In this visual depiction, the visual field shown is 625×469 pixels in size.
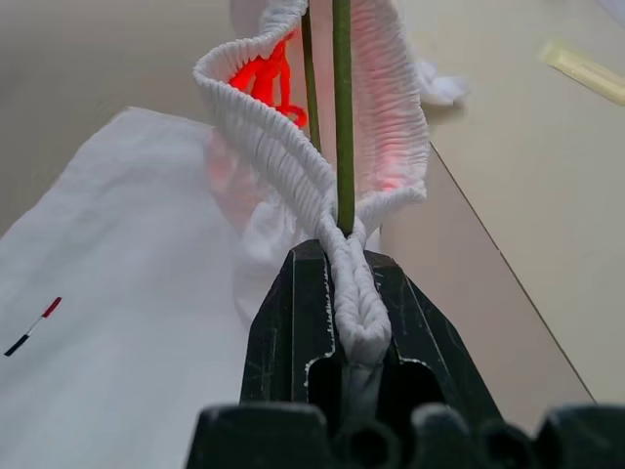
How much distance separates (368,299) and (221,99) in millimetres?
69

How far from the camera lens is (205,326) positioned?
22.1 centimetres

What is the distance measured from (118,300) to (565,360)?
0.299m

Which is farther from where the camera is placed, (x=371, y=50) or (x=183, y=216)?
(x=183, y=216)

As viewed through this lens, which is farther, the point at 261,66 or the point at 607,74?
the point at 607,74

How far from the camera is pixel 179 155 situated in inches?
10.90

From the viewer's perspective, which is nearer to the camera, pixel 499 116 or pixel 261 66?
pixel 261 66

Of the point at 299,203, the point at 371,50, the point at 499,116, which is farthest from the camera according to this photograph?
the point at 499,116

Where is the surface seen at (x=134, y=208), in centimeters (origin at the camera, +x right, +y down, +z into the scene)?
(-11.4, -1.6, 25.3)

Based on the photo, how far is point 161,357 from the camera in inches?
8.28

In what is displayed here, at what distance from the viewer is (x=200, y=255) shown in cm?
24.3

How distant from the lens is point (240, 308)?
0.748 ft

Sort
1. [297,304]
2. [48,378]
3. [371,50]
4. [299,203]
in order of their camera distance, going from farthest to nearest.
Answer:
[48,378]
[371,50]
[299,203]
[297,304]

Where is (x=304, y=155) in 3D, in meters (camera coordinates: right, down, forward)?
(-0.001, -0.019, 0.097)

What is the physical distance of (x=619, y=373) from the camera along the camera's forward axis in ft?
0.888

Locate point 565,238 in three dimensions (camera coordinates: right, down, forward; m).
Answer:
(0.222, 0.005, 0.328)

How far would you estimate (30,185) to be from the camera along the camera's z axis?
248 millimetres

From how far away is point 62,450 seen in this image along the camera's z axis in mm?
179

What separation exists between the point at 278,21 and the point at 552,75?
0.476 metres

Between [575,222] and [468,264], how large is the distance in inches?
5.22

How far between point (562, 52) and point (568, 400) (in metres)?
0.462

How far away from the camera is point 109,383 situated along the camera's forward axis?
20.0 centimetres

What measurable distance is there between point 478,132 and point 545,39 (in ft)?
0.877
